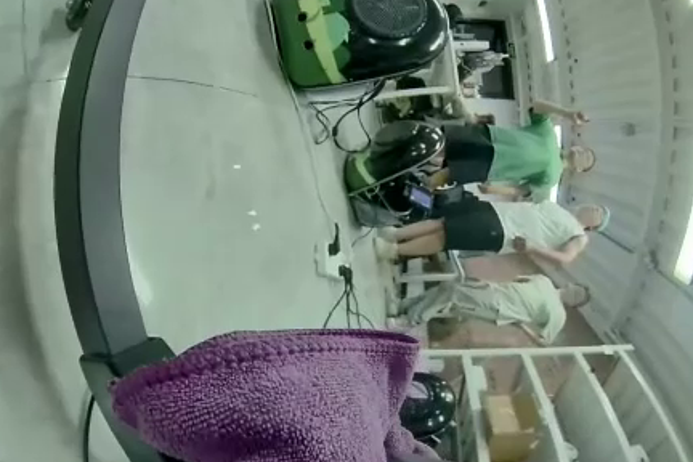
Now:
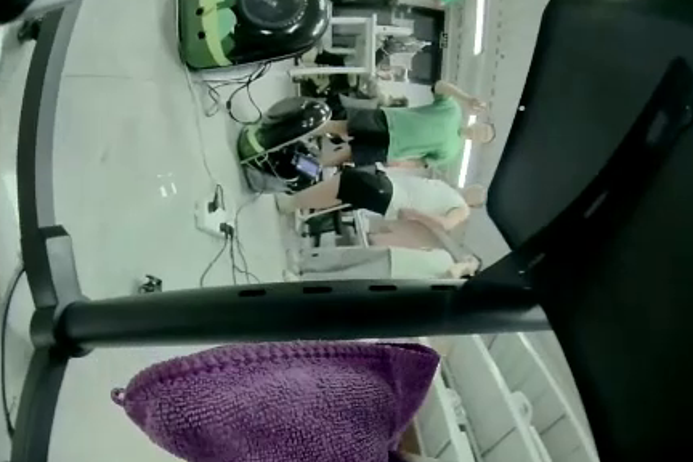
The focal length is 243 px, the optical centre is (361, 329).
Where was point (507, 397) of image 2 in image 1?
[626, 449]
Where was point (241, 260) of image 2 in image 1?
[354, 304]
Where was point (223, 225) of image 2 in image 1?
[342, 268]
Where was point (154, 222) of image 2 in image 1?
[276, 273]
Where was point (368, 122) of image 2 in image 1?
[466, 143]
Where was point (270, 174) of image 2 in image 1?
[381, 207]
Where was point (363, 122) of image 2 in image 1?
[461, 144]
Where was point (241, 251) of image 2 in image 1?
[354, 294]
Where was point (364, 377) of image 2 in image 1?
on the gripper
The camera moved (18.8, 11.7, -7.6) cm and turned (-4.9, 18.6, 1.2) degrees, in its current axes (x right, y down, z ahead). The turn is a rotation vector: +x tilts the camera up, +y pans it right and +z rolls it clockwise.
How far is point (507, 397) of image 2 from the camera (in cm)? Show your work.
Same point in image 1: (626, 449)
Lens distortion: too large to triangulate
Depth by eye ≈ 136.5 cm
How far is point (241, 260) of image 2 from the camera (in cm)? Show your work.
Same point in image 1: (354, 304)
Lens distortion: too large to triangulate
Depth by eye ≈ 102.7 cm
